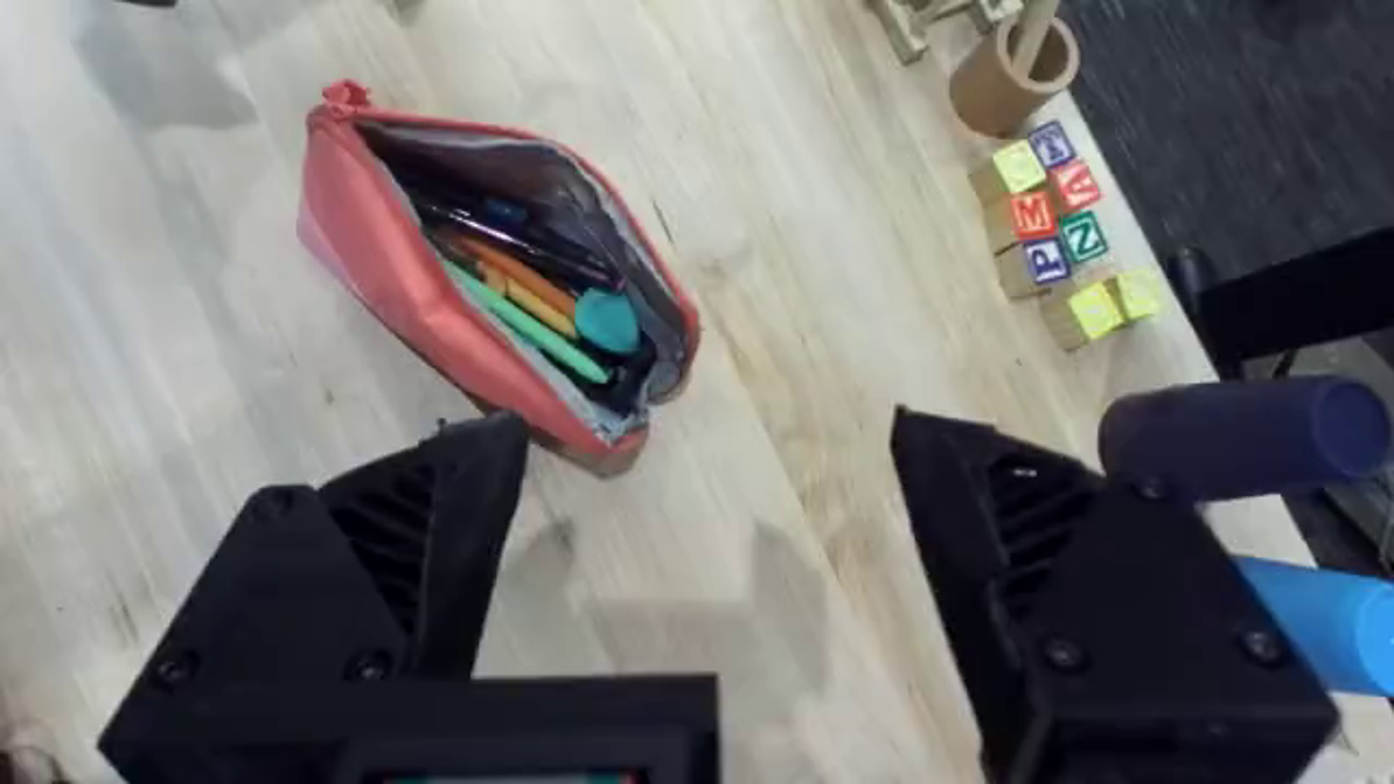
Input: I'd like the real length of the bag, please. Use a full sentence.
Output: The longest measurement of the bag is around 0.218 m.
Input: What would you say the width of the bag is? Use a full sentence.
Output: The width across the bag works out to 0.121 m.
